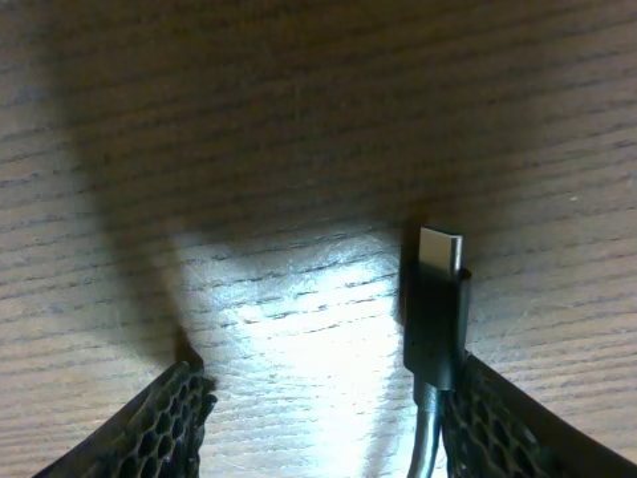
* **depth reading for pixel 380,271:** 3.2 inches.
* **3D distance between pixel 380,271 and pixel 328,105:** 1.3 inches.
* **pixel 124,456 depth from viewpoint:** 2.5 inches.
* **sensor-to-pixel 328,105 distance:** 2.6 inches.
* **pixel 159,122 to pixel 309,217 dist:** 1.1 inches.
* **depth to pixel 465,333:** 3.1 inches.
* **pixel 309,217 vs pixel 393,373 farther:** Pixel 393,373.
* **pixel 393,373 to pixel 124,456 dist:** 2.3 inches.
